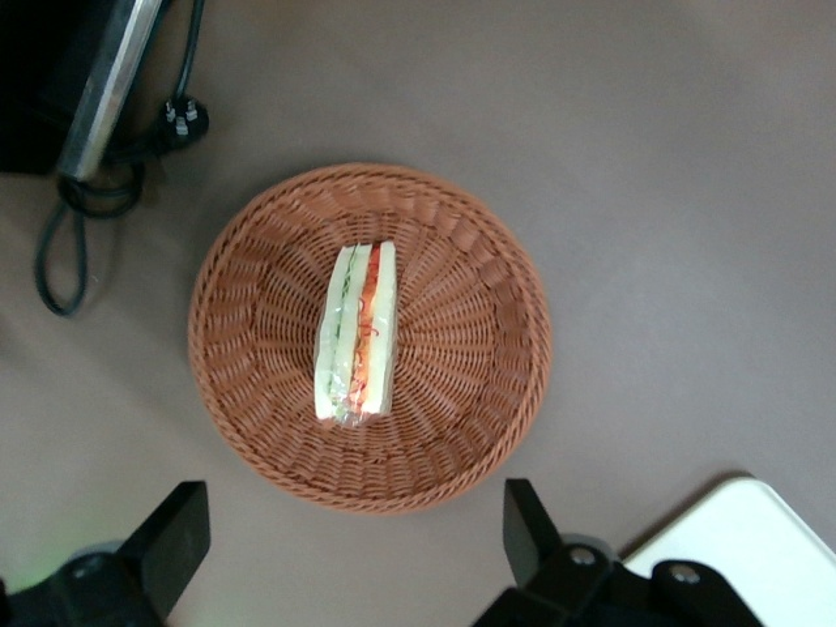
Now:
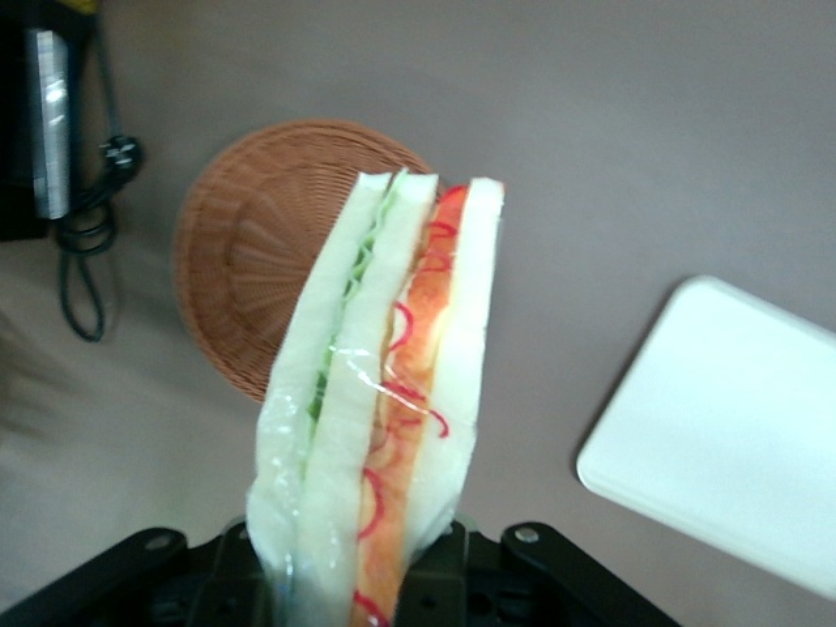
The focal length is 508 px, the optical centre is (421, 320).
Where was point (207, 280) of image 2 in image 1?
[230, 300]
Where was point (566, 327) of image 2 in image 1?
[601, 478]
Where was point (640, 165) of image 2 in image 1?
[742, 344]
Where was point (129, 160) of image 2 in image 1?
[187, 130]
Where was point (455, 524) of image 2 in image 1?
on the gripper
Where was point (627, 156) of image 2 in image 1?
[733, 330]
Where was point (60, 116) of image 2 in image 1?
[131, 61]
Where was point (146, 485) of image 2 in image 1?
[63, 492]
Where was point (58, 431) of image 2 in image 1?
out of view
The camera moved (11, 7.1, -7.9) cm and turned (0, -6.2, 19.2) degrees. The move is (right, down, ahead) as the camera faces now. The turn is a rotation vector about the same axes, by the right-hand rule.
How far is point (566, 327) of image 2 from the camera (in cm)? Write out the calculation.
Same point in image 1: (601, 478)
Lens distortion: small
Without the rotation = (601, 478) rotated by (0, 6.2, -19.2) degrees = (710, 405)
Shift in x = 710 - 566 = 144 px
Pixels from centre = 710 - 421 = 289 px
Depth = (focal length · move right - pixels from centre · move ahead) / shift = (508 · 11 - 289 · (-7.9)) / 144 = (5588 - (-2283.1)) / 144 = 7871.1 / 144 = 54.7 cm
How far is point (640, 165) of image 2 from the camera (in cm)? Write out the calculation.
Same point in image 1: (742, 344)
Lens distortion: small
Without the rotation = (742, 344) rotated by (0, 6.2, -19.2) degrees = (813, 221)
Shift in x = 813 - 640 = 173 px
Pixels from centre = 813 - 421 = 392 px
Depth = (focal length · move right - pixels from centre · move ahead) / shift = (508 · 11 - 392 · (-7.9)) / 173 = (5588 - (-3096.8)) / 173 = 8684.8 / 173 = 50.2 cm
